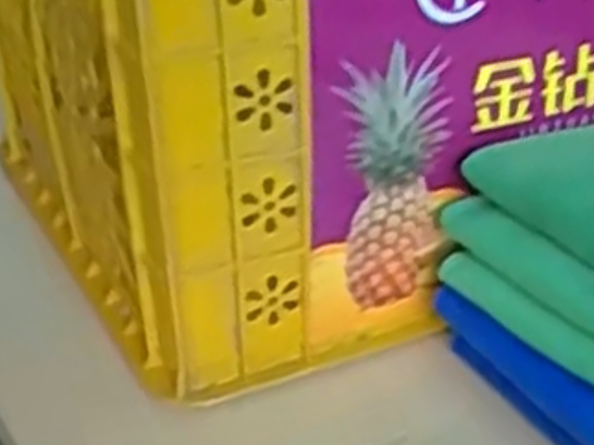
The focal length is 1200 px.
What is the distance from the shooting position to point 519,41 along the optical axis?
2.155 ft

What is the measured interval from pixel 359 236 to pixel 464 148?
76mm

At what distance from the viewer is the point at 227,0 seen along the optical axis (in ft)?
1.885

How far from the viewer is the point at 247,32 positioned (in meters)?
0.589

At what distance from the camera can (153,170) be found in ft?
2.072

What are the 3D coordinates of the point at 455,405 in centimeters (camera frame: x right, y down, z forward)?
(8.6, 10.0, 65.9)

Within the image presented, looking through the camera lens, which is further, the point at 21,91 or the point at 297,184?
the point at 21,91

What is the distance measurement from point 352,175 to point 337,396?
0.127 metres

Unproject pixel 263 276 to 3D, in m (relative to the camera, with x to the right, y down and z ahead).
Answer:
(-0.017, 0.029, 0.652)

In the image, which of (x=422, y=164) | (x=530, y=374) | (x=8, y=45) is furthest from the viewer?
(x=8, y=45)

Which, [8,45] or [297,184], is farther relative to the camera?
[8,45]

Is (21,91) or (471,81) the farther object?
(21,91)

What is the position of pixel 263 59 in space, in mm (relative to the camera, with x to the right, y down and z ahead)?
(-15, -79, 593)

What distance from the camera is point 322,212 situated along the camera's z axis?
645mm

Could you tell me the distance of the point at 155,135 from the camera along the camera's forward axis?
61.7 centimetres

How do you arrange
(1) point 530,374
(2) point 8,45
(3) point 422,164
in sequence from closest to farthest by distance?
(1) point 530,374 → (3) point 422,164 → (2) point 8,45

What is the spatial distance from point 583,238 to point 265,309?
188mm

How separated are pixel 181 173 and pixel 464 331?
173mm

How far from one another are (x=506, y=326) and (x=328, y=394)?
0.122 m

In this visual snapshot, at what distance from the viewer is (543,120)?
68.5cm

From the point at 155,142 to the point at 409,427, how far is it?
202 mm

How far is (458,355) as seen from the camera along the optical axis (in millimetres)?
684

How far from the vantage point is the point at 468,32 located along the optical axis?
642mm
